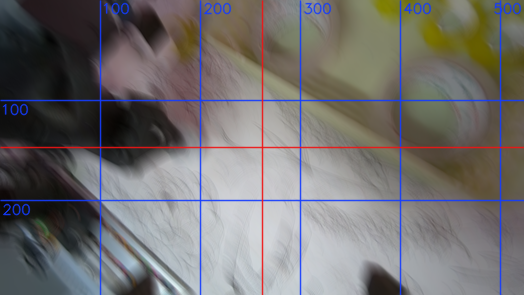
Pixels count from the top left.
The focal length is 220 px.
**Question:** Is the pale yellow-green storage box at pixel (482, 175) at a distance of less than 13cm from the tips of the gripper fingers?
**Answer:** No

